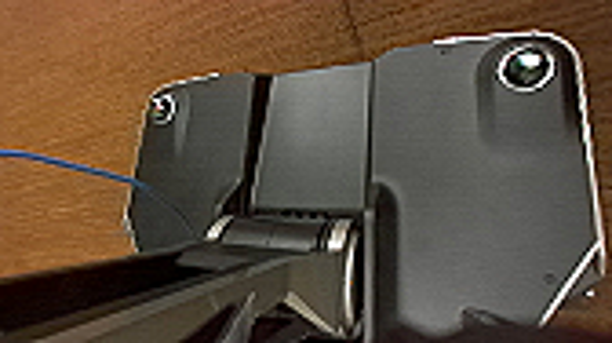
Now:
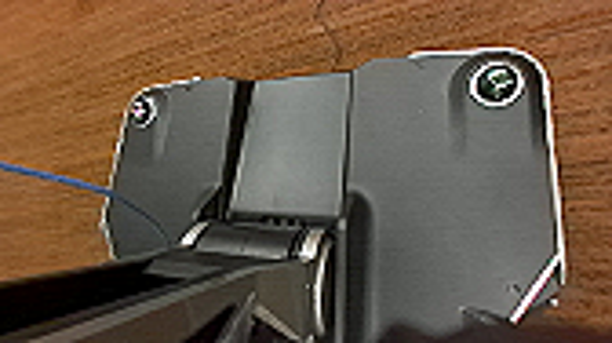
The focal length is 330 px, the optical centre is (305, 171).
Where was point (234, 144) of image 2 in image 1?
[254, 139]
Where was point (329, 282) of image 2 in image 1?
[358, 273]
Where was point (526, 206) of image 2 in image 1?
[560, 193]
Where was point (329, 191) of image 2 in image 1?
[353, 184]
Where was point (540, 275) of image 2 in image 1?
[579, 265]
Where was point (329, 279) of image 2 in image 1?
[358, 269]
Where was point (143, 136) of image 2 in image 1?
[164, 133]
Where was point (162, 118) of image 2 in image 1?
[180, 115]
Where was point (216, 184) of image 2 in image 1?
[238, 179]
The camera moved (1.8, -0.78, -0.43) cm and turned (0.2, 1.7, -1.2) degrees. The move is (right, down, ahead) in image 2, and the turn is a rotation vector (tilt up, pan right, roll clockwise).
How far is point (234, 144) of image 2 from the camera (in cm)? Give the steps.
Same point in image 1: (254, 139)
Lens distortion: small
With the camera's turn undone = (254, 139) rotated by (-0.2, -1.7, 1.2) degrees = (245, 139)
Shift in x = 245 - 234 = 11 px
Pixels from centre = 245 - 305 = -60 px
Depth = (focal length * move right - pixels from centre * move ahead) / shift = (330 * 1.8 - (-60) * (-0.43)) / 11 = (594 - 25.8) / 11 = 568.2 / 11 = 51.7 cm
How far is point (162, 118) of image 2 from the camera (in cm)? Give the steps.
Same point in image 1: (180, 115)
Lens distortion: small
With the camera's turn undone = (180, 115) rotated by (-0.2, -1.7, 1.2) degrees = (170, 113)
Shift in x = 170 - 162 = 8 px, too small to triangulate
Depth by eye: about 55.7 cm
